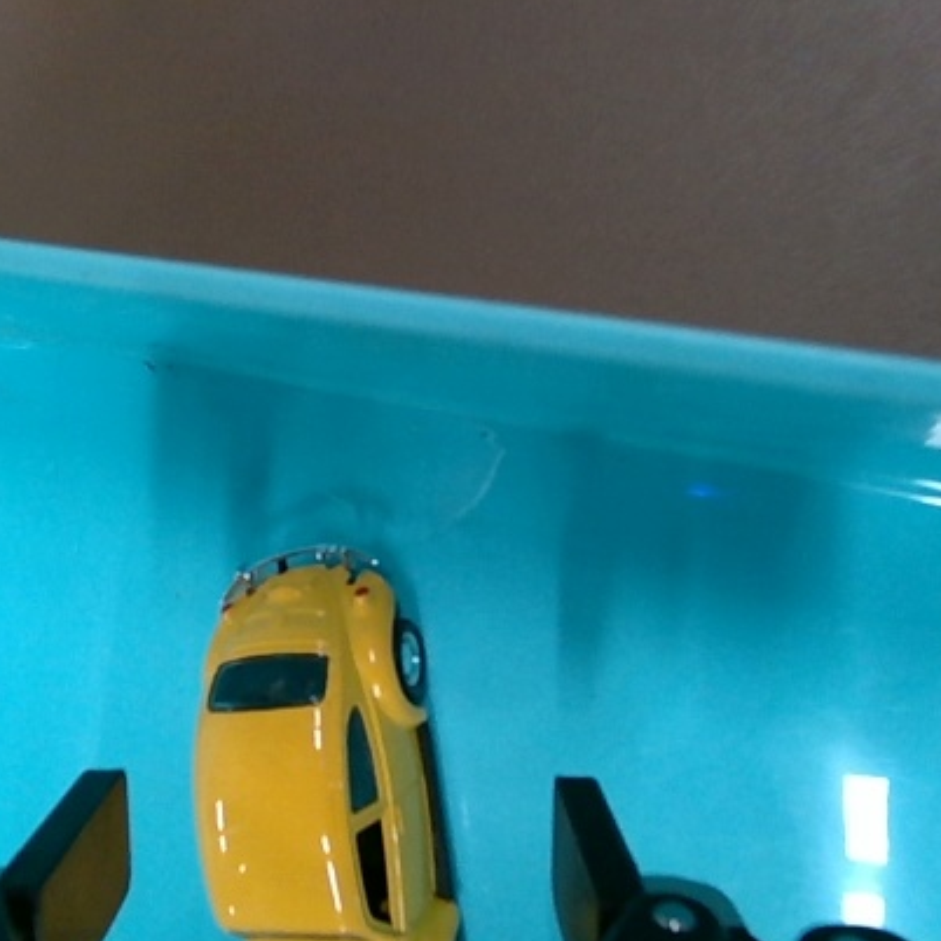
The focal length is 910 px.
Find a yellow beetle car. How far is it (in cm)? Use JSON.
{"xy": [314, 768], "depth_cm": 17.9}
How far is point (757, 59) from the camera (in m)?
0.182
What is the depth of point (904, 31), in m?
0.173
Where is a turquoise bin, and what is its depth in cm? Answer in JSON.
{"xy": [808, 595], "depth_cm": 18.2}
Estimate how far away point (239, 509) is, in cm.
22.4
